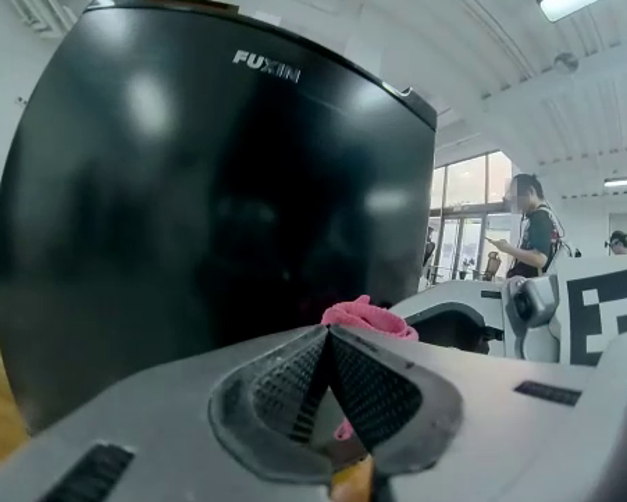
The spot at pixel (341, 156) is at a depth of 170 millimetres.
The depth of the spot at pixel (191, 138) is 125 millimetres.
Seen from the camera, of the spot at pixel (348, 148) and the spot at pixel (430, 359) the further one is the spot at pixel (348, 148).
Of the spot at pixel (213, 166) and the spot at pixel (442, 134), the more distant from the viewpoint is the spot at pixel (442, 134).
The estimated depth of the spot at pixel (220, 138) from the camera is 133 millimetres.
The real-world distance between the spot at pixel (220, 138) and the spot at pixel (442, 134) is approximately 7192 millimetres.
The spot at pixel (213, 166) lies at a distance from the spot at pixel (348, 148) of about 114 millimetres.
